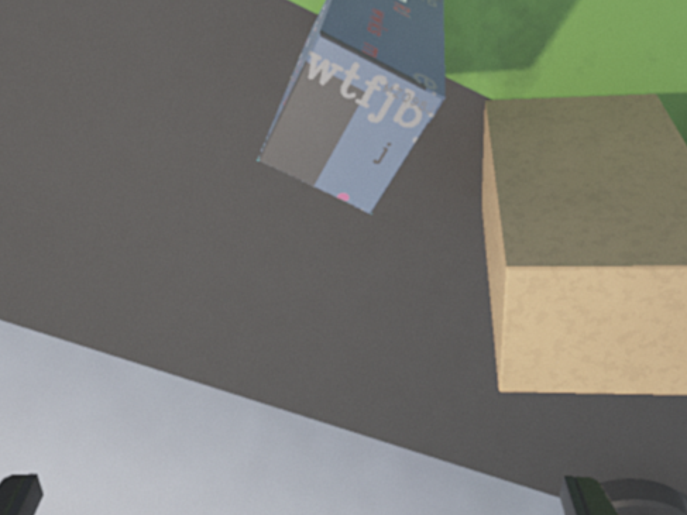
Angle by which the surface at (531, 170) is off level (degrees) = 90
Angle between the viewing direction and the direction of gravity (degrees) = 37
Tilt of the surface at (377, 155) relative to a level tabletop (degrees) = 0
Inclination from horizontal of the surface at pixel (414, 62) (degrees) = 90
